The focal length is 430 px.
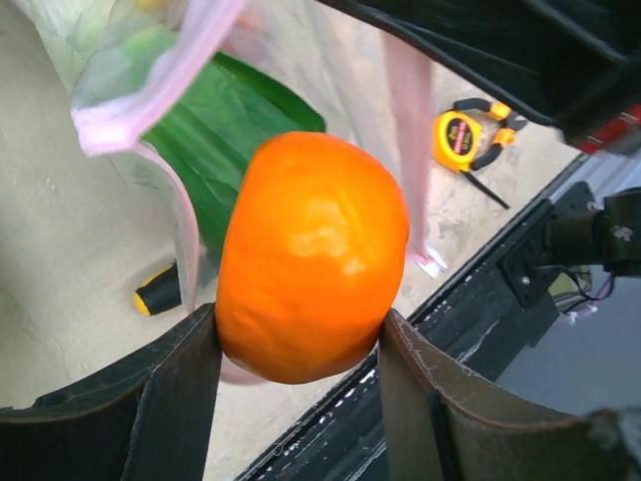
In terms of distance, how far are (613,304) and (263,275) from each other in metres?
0.626

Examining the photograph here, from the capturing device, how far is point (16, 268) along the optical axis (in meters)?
0.285

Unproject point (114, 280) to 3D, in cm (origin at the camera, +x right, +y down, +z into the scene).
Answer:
(-14.9, 2.9, 31.1)

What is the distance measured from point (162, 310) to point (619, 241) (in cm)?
42.4

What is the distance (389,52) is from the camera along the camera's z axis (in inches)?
5.11

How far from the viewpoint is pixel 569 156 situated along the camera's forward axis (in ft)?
1.877

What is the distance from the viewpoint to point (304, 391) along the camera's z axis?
37.5 cm

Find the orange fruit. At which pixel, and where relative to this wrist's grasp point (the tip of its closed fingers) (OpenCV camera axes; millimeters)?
(310, 256), offset (4, -21, -33)

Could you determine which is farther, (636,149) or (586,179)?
(586,179)

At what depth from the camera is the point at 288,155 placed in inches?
5.00

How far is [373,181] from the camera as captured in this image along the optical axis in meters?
0.127

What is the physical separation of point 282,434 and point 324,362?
0.273 metres

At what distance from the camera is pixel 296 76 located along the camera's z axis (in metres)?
0.393

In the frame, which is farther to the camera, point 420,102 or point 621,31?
point 420,102

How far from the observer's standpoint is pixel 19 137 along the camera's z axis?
29.0 centimetres

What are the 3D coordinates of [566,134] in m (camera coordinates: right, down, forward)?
(0.068, -0.029, 0.118)

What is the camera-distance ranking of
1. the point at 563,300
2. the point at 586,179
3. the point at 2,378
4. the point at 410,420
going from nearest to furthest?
the point at 410,420 < the point at 2,378 < the point at 563,300 < the point at 586,179

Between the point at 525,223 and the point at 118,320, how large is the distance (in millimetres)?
445
